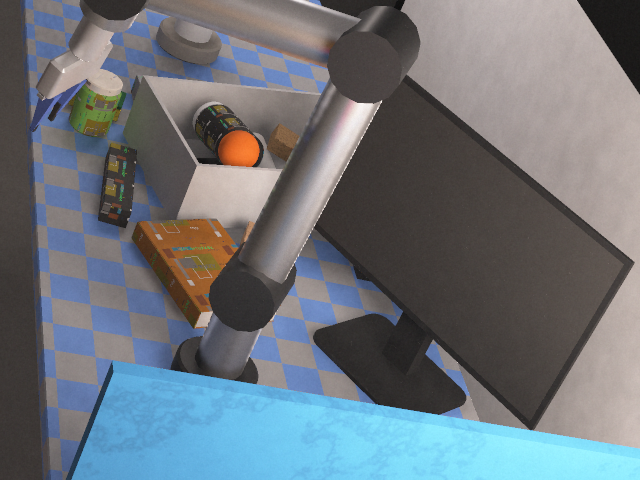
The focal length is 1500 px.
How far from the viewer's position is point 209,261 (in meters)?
2.326

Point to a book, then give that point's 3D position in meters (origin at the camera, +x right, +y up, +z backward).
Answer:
(186, 260), at (-0.205, -0.031, -2.305)

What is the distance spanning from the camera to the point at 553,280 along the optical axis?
6.845ft

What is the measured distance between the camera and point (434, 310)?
224.2 cm

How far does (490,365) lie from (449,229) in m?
0.207

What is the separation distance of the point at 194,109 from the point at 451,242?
640mm

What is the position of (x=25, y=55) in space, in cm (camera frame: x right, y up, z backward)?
(-53.3, 33.4, -271.8)

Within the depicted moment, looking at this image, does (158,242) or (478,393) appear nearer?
(158,242)

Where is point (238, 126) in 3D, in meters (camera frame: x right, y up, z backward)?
(-0.137, 0.191, -2.530)

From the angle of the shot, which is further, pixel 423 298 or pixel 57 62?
pixel 423 298

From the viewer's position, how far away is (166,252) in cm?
230.3

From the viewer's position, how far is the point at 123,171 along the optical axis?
8.015ft

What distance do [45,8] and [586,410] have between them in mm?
1279

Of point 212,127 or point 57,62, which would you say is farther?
point 212,127

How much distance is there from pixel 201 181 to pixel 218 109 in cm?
22.7

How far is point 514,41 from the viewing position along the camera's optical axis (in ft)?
9.471

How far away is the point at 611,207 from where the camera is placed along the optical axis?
2448 millimetres

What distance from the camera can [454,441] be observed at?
1795 mm

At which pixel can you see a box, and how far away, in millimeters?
[118, 185], 2404 millimeters
